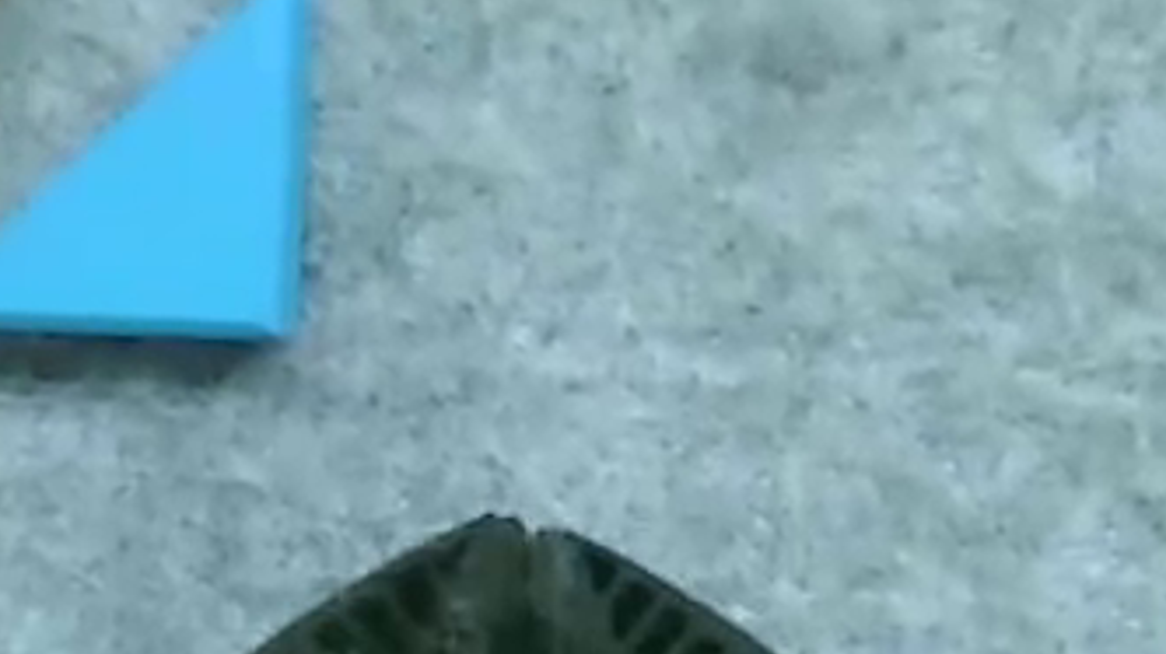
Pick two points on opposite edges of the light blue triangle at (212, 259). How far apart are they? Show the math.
True size ≈ 2.5 cm
Opposite edges: (100, 137), (282, 336)
Size in the image = sqrt((282 - 100)^2 + (336 - 137)^2) = 270 px
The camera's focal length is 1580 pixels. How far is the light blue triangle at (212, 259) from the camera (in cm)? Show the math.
Depth = focal length * true size / size in the image = 1580 * 2.5 / 270 = 14.6 cm
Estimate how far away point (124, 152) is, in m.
0.143
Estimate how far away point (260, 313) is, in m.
0.141
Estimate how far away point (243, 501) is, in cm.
14.8
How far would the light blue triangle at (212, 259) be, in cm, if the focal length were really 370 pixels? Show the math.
Depth = focal length * true size / size in the image = 370 * 2.5 / 270 = 3.4 cm
